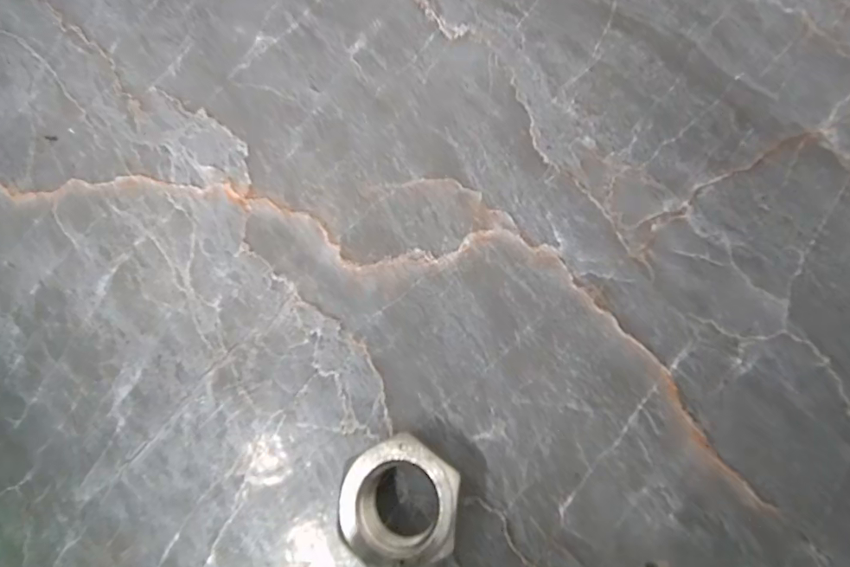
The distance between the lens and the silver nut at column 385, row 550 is 11.4cm.
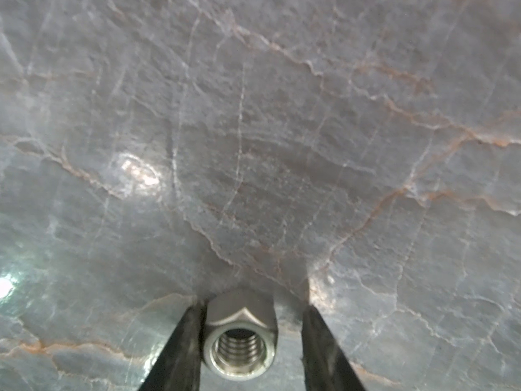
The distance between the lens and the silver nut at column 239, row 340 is 9.7cm.
